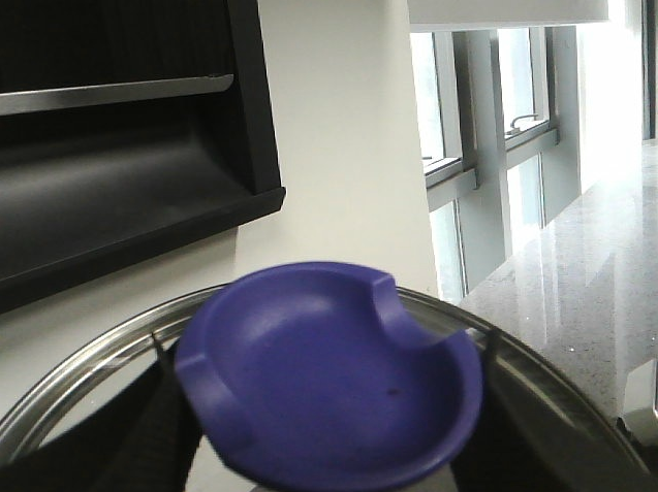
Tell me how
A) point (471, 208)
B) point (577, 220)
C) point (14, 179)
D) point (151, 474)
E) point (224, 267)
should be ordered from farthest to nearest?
point (471, 208)
point (577, 220)
point (224, 267)
point (14, 179)
point (151, 474)

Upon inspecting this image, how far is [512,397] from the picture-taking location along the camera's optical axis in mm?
95

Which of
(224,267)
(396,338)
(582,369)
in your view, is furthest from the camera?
(582,369)

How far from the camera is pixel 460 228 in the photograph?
1.934 metres

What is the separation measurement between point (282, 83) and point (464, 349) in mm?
515

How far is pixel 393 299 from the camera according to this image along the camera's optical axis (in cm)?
12.5

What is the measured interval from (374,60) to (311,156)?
0.196 m

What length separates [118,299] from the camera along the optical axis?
1.433ft

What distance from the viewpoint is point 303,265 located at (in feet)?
0.424

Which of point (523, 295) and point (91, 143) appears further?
point (523, 295)

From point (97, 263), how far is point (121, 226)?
0.036 metres

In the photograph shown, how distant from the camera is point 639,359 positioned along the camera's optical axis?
0.708 metres

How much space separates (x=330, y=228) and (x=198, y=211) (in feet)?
0.849

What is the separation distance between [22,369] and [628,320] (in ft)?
2.675

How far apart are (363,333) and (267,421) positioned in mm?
30

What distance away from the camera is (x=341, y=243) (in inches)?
26.82

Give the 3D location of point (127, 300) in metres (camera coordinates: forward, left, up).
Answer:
(0.444, 0.174, -0.047)

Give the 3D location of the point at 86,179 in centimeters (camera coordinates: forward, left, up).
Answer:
(37.7, 17.9, 4.9)

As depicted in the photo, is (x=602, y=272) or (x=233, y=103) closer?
(x=233, y=103)

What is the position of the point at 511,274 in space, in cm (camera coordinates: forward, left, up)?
(104.3, -37.2, -5.8)

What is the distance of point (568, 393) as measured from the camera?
17.6 cm

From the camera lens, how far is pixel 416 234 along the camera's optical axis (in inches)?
32.93

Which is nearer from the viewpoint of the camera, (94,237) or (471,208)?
(94,237)
